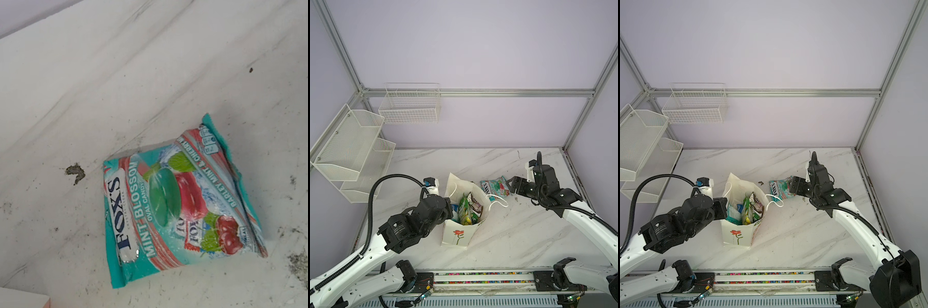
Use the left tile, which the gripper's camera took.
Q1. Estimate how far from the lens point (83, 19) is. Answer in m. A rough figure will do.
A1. Roughly 0.48 m.

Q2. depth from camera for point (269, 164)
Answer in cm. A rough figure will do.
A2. Roughly 32 cm.

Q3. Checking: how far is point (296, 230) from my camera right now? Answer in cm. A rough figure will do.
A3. Roughly 29 cm.

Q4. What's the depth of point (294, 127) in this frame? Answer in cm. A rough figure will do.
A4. Roughly 32 cm.

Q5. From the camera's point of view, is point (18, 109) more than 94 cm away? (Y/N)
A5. N.

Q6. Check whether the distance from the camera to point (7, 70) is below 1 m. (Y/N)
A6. Y.

